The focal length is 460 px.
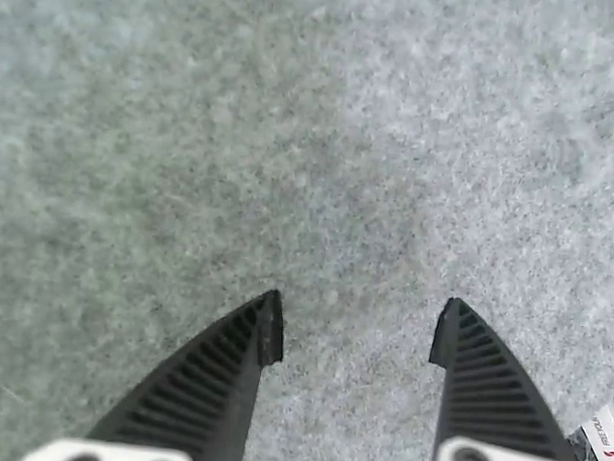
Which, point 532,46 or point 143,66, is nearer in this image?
point 143,66

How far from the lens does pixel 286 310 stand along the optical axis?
136 mm

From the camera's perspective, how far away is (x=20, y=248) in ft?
0.377

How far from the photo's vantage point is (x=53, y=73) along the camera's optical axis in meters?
0.116

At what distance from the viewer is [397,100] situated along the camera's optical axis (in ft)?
0.472

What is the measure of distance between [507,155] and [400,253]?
0.052 m

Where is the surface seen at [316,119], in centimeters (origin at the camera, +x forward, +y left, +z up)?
(13.7, -0.3, 3.3)

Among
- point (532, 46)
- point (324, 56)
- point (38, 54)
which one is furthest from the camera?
point (532, 46)

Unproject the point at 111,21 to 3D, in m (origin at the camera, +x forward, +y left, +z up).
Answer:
(0.120, 0.050, 0.054)

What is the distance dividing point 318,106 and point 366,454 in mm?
109

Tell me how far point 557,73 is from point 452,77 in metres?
0.043

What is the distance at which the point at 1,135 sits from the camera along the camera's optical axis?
0.113 m

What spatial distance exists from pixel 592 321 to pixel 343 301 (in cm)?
10.0

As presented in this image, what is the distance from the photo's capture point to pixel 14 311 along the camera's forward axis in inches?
4.51

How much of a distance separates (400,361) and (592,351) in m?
0.080

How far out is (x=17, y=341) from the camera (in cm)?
11.5

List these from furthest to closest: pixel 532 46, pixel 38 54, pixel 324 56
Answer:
pixel 532 46
pixel 324 56
pixel 38 54

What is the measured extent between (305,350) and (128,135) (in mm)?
78

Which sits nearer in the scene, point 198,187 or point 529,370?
point 198,187

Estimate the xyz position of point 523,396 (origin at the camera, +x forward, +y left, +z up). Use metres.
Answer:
(0.089, -0.042, -0.033)

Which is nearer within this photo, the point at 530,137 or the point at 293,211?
the point at 293,211

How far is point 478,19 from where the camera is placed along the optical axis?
0.496 feet

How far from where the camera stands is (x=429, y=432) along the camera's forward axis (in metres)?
0.149
